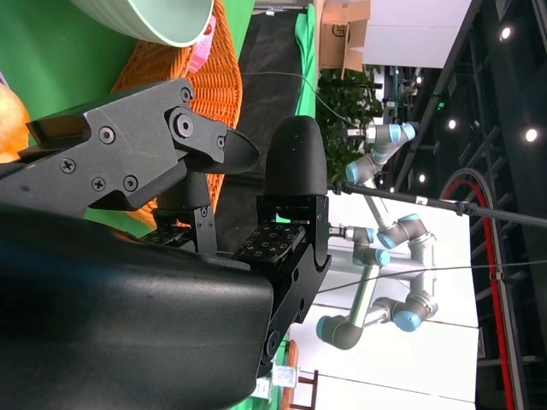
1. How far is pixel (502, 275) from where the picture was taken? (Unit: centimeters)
approx. 337.9 cm
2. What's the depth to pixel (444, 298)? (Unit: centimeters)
approx. 177.9 cm
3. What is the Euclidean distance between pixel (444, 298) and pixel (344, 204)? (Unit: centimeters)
approx. 77.8 cm
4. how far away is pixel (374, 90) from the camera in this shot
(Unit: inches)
approx. 178.9 in
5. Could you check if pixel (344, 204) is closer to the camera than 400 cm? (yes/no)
yes
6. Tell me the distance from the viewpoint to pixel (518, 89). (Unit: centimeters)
approx. 344.2 cm
